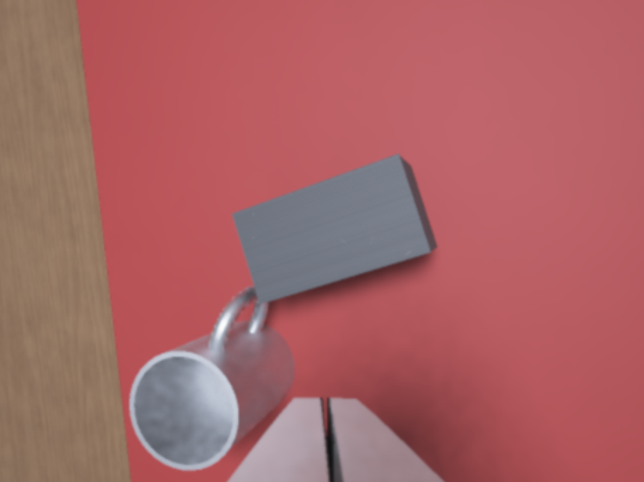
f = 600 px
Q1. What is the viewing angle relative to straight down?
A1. 14°

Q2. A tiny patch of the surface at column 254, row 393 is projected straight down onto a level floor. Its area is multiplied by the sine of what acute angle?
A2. 0°

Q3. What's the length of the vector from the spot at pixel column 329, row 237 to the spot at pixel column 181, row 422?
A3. 0.16 m

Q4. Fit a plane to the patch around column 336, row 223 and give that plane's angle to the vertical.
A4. 90°

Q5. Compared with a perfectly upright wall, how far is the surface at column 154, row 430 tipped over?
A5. 0°

